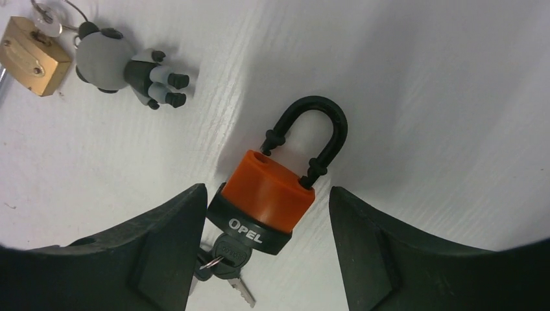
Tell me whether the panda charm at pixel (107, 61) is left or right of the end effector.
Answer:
left
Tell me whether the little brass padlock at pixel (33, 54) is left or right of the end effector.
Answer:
left
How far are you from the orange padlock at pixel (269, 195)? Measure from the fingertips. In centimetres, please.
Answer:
1.2
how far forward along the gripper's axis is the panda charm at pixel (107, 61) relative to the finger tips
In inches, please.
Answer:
1.4
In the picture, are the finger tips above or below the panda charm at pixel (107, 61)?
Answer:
below
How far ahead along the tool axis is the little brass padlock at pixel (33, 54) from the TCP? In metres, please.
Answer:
0.046
